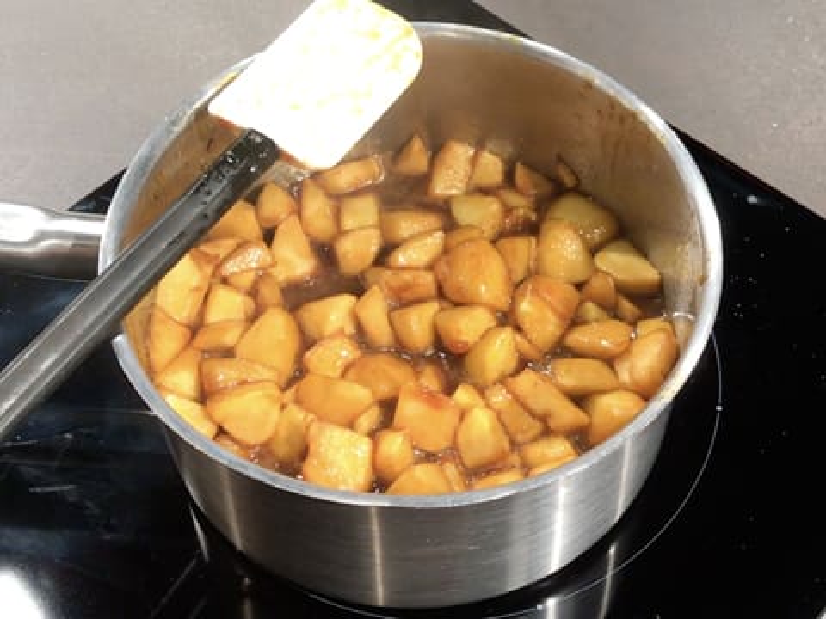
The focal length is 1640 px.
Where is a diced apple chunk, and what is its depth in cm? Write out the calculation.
Position in the image: (546, 401)
Edges: (508, 377), (585, 427)
Size in the image = sqrt((585 - 508)**2 + (427 - 377)**2) = 92 px
Physical size ~ 3.0 cm
Distance from the camera = focal length * physical size / size in the image = 1640 * 3.0 / 92 = 53.5 cm
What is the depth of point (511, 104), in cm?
60.0
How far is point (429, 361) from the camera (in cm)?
56.2
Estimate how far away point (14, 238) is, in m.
0.529
